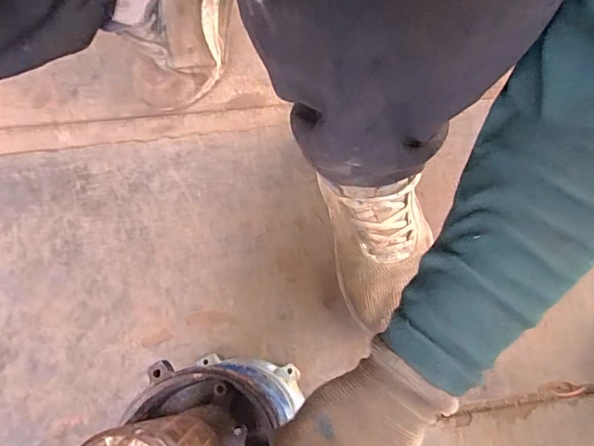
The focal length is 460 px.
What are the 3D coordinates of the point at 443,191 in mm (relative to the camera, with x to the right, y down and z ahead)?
(195, -41, 586)

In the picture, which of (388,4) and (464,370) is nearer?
(388,4)

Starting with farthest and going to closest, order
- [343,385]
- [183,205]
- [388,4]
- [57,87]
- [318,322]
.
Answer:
[57,87], [183,205], [318,322], [343,385], [388,4]

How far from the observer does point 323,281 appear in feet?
1.88

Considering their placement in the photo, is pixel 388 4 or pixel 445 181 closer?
pixel 388 4

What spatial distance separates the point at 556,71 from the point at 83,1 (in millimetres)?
461

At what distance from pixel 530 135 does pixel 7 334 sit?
0.62 m

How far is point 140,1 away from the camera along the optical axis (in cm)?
56.2

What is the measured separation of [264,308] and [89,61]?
453mm

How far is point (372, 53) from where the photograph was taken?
186 mm

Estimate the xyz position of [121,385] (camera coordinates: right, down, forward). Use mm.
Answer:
(-203, 194, 562)

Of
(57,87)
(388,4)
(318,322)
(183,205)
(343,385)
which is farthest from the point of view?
(57,87)

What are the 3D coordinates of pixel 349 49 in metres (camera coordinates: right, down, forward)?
(0.022, -0.069, 0.187)

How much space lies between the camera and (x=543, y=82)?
225 mm

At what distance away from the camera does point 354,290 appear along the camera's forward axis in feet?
1.70

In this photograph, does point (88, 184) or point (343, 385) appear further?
point (88, 184)

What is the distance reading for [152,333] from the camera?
0.58 meters

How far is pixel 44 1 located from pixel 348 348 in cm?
46.4

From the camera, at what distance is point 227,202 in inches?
24.45

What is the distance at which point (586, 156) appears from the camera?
0.719 feet

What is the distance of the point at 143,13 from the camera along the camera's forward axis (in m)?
0.57

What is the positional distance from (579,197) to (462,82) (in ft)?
0.28

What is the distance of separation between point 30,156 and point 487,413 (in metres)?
0.68
